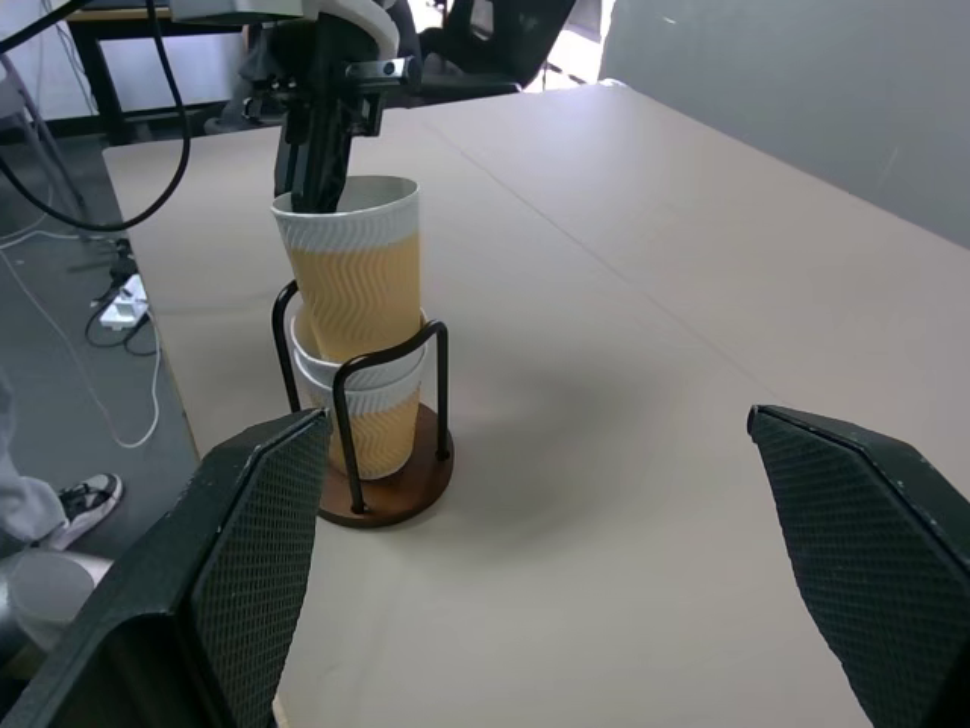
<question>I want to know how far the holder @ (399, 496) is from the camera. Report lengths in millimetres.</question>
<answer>The holder @ (399, 496) sits about 350 mm away.</answer>
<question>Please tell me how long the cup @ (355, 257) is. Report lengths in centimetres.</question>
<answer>It measures roughly 8.4 cm.</answer>
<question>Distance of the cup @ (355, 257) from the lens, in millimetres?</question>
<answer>Around 260 mm.</answer>
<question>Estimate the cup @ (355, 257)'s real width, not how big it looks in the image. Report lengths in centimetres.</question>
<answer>Probably around 5.9 cm.</answer>
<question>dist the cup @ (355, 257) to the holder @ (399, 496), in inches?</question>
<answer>6.0 in</answer>
